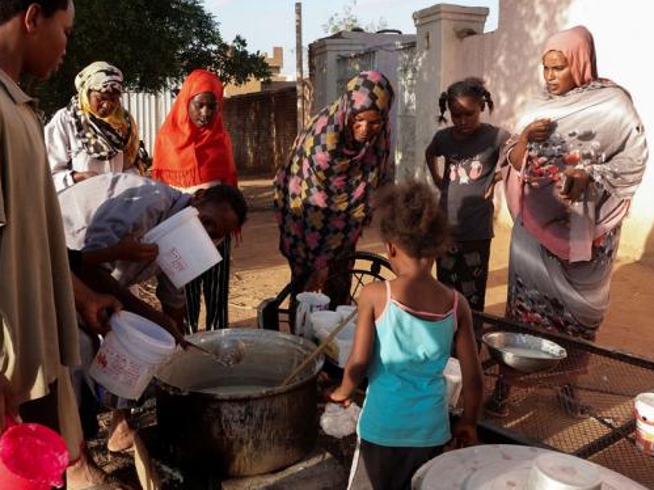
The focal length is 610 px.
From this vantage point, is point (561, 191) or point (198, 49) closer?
point (561, 191)

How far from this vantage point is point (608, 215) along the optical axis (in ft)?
10.5

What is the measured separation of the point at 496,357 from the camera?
2.39m

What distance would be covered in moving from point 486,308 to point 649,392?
338 cm

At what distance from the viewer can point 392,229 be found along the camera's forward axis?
187cm

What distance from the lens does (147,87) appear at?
8438 mm

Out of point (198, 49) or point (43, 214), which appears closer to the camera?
point (43, 214)

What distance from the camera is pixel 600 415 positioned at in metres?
2.36

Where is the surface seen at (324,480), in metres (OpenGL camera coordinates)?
(-0.01, -0.92, -2.42)

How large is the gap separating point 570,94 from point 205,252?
206 centimetres

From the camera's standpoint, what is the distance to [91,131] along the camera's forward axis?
371cm

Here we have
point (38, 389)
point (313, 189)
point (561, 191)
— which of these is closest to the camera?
point (38, 389)

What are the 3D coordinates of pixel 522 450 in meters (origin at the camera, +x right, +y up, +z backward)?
(0.48, -0.50, -1.54)

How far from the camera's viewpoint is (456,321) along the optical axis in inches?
75.1

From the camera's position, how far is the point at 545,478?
46.8 inches

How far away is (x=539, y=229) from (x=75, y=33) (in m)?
5.35

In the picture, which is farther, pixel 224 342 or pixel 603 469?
pixel 224 342

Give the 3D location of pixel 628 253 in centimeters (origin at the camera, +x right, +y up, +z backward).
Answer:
(342, -10, -728)

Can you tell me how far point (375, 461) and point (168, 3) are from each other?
7.92 m

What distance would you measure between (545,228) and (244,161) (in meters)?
14.7

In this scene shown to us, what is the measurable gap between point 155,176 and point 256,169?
1235 cm

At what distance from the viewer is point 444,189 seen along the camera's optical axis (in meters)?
4.32

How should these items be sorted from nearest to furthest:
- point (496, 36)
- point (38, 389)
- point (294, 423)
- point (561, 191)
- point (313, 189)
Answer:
point (38, 389), point (294, 423), point (561, 191), point (313, 189), point (496, 36)
